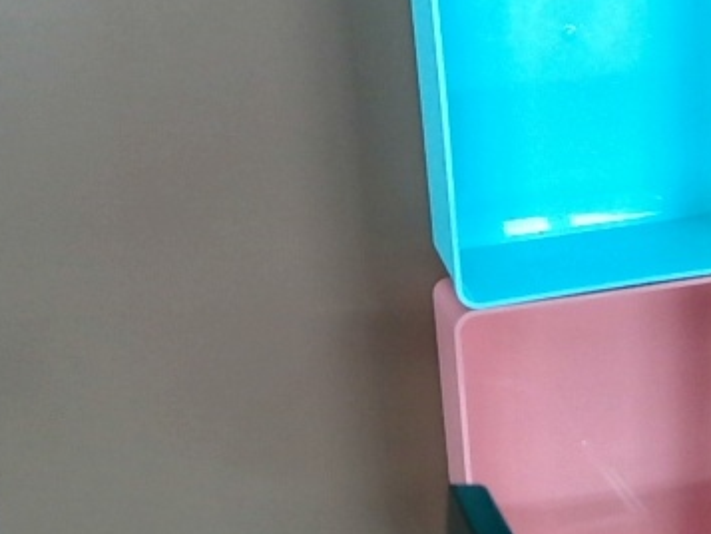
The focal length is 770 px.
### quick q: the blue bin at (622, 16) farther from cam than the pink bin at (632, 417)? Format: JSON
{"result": false}

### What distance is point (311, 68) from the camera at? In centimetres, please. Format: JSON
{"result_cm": 53.5}

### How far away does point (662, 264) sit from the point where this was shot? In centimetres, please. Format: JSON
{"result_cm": 52.1}

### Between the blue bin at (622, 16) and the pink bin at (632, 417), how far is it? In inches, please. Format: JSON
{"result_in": 12.2}

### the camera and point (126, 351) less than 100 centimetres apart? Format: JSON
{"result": true}

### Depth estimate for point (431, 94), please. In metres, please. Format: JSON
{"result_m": 0.493}

